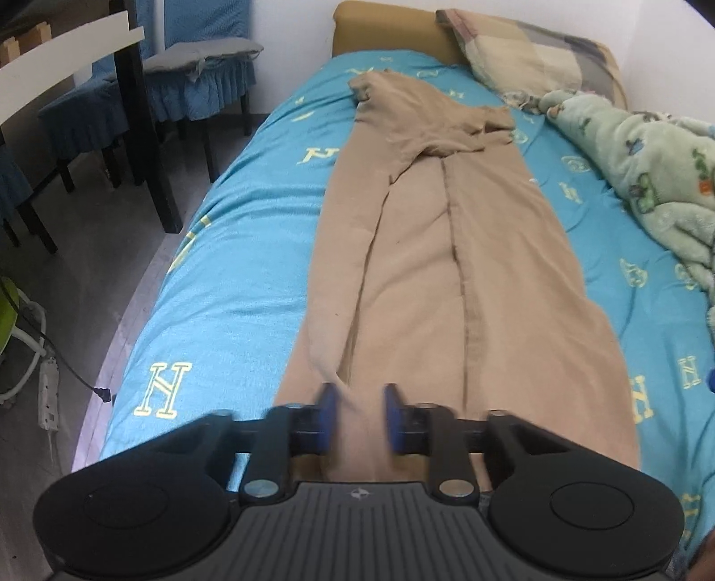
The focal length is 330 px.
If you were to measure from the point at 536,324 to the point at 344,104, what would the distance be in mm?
472

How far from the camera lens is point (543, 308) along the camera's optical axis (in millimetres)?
252

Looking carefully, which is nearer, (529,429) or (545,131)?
(529,429)

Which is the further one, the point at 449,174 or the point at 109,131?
the point at 109,131

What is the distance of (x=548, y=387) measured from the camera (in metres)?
0.206

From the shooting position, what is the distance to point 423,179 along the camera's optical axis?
0.344 metres

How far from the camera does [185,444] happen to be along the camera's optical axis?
7.6 cm

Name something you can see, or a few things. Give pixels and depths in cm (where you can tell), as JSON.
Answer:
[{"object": "power strip", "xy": [46, 397]}, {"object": "table", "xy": [67, 72]}, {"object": "patchwork pillow", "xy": [522, 49], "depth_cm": 66.2}, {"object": "green fleece blanket", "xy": [648, 170]}, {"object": "long tan garment", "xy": [451, 268], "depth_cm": 27.0}]

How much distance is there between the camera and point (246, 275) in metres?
0.266

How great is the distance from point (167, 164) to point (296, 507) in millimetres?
1387

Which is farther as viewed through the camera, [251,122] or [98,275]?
[251,122]

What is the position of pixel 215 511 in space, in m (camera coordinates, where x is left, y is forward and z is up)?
(0.027, 0.050, -0.037)

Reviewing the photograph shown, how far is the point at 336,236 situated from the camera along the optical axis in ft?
0.893

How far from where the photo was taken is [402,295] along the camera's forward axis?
0.249 m

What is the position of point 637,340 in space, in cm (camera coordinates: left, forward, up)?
(-30.8, 27.3, -3.2)

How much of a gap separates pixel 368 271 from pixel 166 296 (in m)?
0.186

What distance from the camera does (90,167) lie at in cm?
104.4

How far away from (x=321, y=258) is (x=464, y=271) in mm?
118
